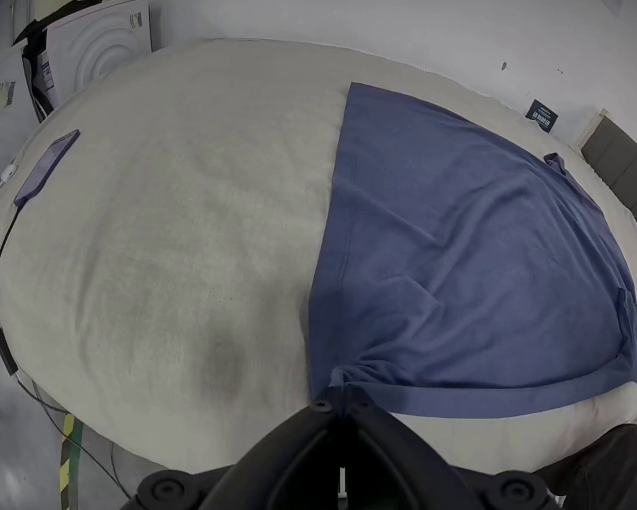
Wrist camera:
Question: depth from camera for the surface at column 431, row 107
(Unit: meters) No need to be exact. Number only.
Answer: 0.39

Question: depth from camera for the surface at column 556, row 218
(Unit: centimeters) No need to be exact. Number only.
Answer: 28

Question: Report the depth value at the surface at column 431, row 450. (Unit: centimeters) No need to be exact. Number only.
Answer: 5

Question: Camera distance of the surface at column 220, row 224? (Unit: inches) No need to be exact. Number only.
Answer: 8

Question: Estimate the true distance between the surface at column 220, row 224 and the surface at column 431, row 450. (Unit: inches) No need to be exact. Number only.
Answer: 8

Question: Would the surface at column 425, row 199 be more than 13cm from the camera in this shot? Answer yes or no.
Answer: Yes.

